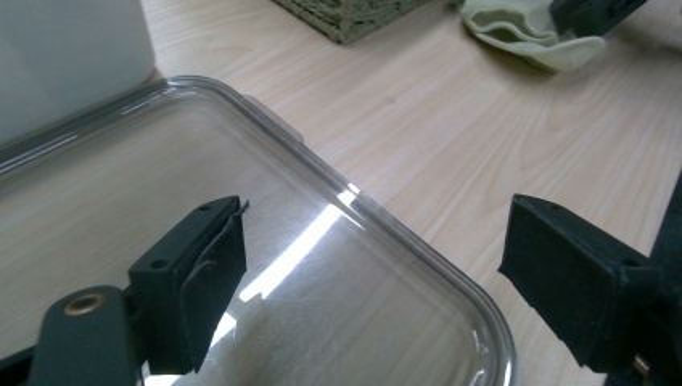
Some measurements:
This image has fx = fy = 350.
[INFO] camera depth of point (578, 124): 0.215 m.
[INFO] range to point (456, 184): 0.174 m.
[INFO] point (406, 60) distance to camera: 0.225 m.
